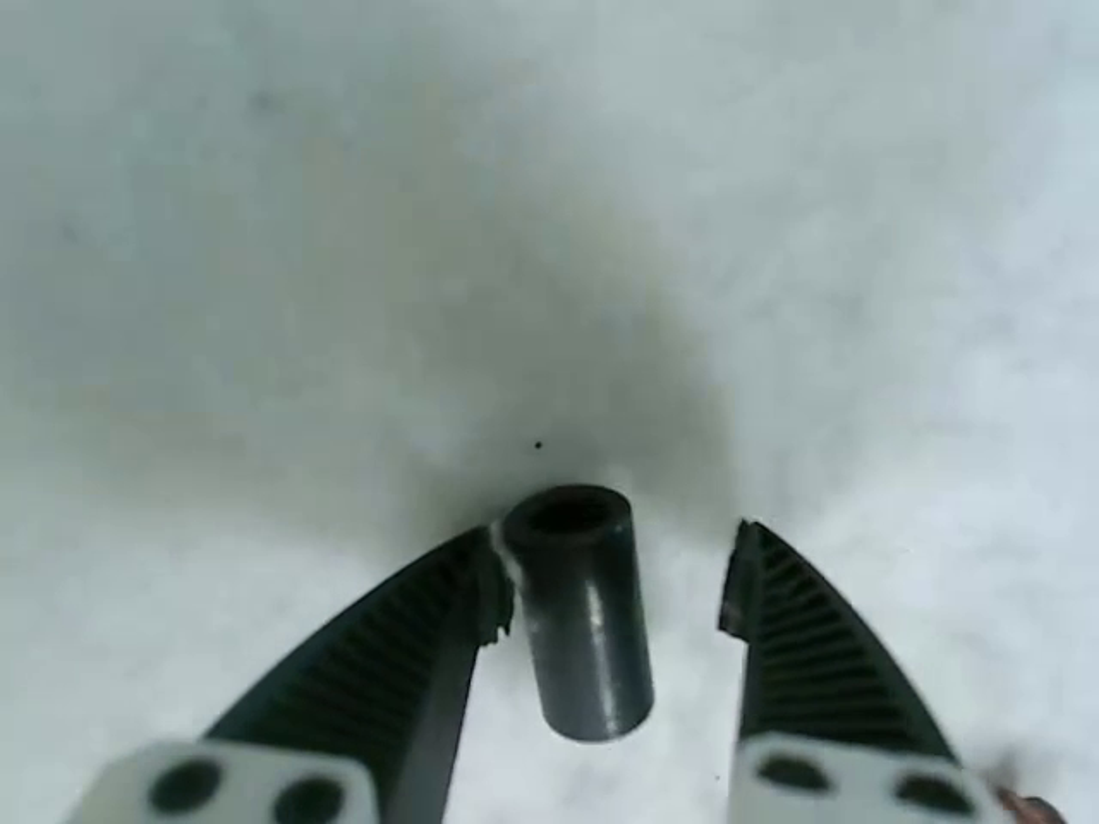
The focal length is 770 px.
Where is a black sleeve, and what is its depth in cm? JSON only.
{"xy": [581, 615], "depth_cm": 12.7}
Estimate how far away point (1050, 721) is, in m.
0.193
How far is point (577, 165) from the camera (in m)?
0.118
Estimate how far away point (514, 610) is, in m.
0.149
